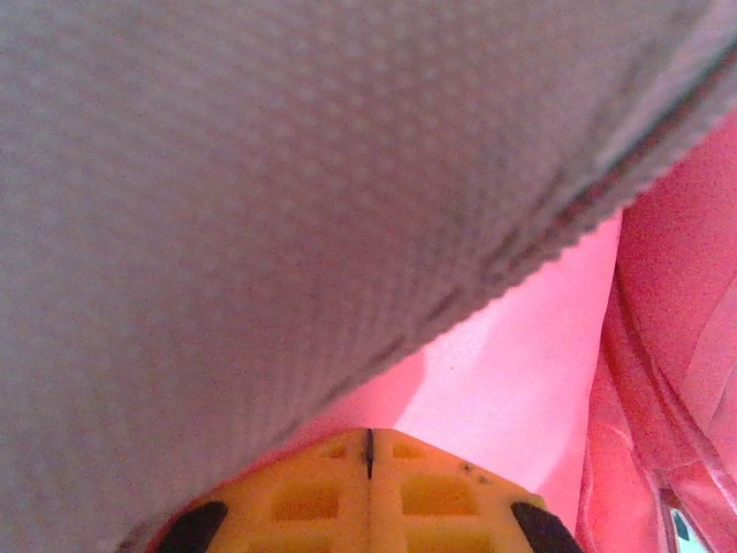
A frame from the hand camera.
The point at [311, 474] vs the point at [521, 362], which is nearer the lens?
The point at [311, 474].
The point at [514, 446] vs the point at [325, 475], which is nearer the lens?
The point at [325, 475].
The point at [507, 340] vs the point at [335, 476], which is nearer the lens?
The point at [335, 476].
How far is the point at [325, 475] from the point at [507, 340] (inches)? No need to be exact.
Around 3 in.
I need to know if the point at [197, 483] is closer than 2 in to the camera. Write 1 for yes and 0 for no.
0
